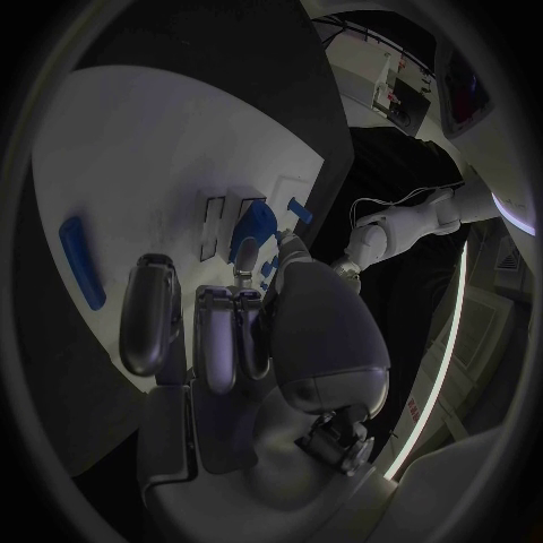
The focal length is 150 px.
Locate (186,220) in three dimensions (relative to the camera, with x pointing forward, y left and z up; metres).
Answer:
(0.117, 0.070, 0.035)

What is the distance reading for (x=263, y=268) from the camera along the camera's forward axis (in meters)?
0.319

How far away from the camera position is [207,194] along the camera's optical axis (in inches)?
4.77

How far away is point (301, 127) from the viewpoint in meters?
0.170

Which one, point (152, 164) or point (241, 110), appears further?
point (241, 110)

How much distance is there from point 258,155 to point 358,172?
1.259 metres

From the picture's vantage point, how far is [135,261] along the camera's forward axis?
9.3 cm

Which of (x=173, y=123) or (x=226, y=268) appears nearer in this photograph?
(x=173, y=123)

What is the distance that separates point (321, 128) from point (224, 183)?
8.03 inches

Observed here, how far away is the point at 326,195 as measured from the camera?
0.465 meters

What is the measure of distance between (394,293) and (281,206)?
3.665ft

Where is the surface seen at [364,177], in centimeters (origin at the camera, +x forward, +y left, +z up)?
(98.8, -78.3, 60.6)

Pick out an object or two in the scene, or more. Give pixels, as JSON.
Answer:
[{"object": "elongated bar", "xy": [83, 261]}]

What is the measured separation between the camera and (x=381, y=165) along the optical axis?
916 millimetres

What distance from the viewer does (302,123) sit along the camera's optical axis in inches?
6.58

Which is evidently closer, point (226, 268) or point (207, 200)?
point (207, 200)

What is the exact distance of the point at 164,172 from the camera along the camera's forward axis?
81mm

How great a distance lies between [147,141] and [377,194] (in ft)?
4.494
